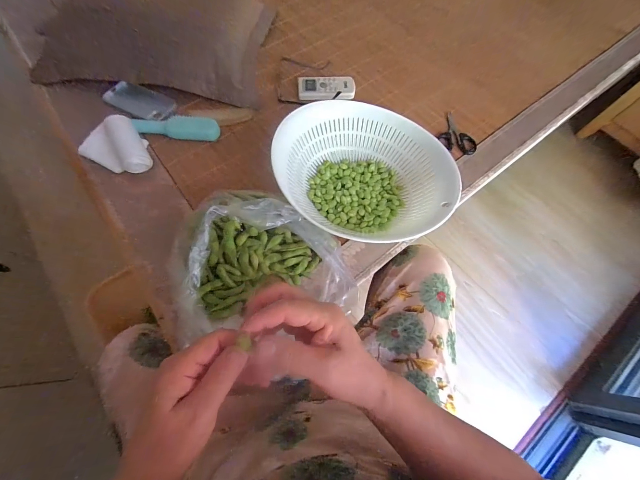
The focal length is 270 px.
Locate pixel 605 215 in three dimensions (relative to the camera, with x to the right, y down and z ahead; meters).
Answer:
(1.136, -0.098, 1.070)

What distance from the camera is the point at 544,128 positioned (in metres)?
0.573

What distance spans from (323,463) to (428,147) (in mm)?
449

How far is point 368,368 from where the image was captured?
0.755 ft

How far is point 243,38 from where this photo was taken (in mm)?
649

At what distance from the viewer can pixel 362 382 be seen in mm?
224

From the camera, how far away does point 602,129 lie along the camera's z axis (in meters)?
1.113

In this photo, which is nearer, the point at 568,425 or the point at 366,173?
the point at 366,173

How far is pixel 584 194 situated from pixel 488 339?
2.638 ft

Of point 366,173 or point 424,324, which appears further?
point 366,173

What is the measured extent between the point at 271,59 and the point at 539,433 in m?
1.241

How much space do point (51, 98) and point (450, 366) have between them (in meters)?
1.176

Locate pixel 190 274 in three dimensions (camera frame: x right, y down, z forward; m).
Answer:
(-0.173, 0.046, 0.359)

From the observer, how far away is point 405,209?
1.494 ft

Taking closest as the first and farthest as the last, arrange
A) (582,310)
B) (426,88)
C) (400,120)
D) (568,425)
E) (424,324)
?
1. (424,324)
2. (400,120)
3. (426,88)
4. (568,425)
5. (582,310)

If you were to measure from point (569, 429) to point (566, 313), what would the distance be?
0.331 meters

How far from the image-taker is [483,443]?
262mm

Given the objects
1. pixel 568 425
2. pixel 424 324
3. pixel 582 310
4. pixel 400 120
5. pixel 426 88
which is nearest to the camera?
pixel 424 324

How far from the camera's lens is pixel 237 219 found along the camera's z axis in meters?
0.381

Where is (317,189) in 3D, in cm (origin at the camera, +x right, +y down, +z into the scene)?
(-0.5, -8.7, 46.9)

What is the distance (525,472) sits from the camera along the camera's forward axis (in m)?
0.246

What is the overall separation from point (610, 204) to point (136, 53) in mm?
1634

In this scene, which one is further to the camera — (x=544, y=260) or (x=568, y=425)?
(x=544, y=260)
